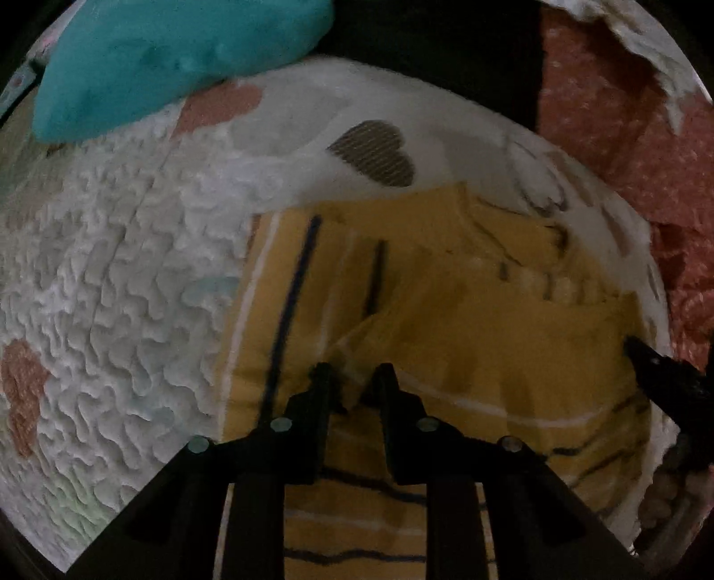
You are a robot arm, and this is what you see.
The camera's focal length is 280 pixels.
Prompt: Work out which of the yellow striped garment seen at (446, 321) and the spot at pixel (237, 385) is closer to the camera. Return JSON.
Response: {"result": "spot at pixel (237, 385)"}

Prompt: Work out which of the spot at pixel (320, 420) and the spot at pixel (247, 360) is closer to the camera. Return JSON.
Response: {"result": "spot at pixel (320, 420)"}

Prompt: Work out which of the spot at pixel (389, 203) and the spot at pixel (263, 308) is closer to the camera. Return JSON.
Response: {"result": "spot at pixel (263, 308)"}

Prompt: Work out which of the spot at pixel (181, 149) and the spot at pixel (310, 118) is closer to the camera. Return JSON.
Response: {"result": "spot at pixel (181, 149)"}

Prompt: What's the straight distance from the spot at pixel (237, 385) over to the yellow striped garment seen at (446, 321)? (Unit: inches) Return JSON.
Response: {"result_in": 4.2}

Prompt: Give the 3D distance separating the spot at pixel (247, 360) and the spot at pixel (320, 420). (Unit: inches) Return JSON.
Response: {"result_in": 2.0}

